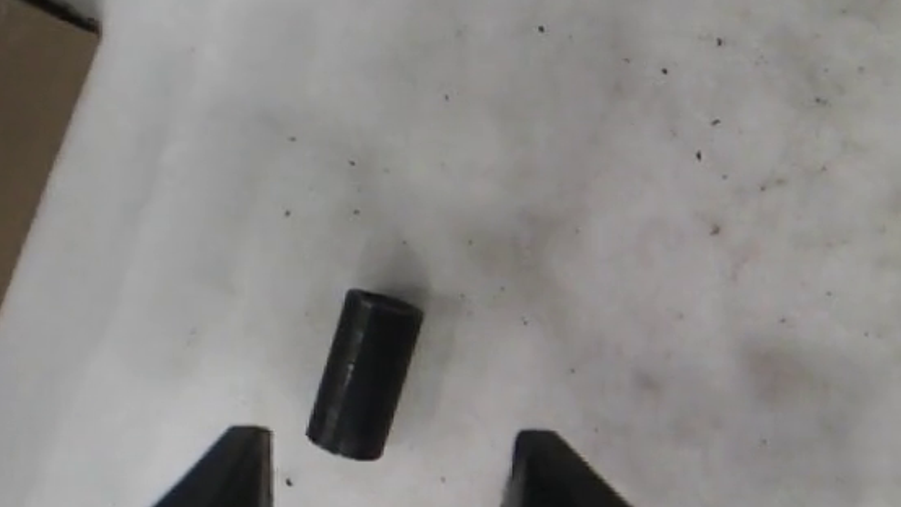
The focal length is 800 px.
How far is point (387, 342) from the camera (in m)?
0.17
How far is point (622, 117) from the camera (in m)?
0.17
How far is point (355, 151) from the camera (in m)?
0.19
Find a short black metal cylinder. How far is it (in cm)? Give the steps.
Pixel: (366, 376)
Edges: (340, 456), (387, 297)
Size in pixels = sqrt((387 - 340)^2 + (456 - 297)^2) = 166 px
True size: about 3.6 cm
Depth = focal length * true size / size in pixels = 800 * 3.6 / 166 = 17.3 cm
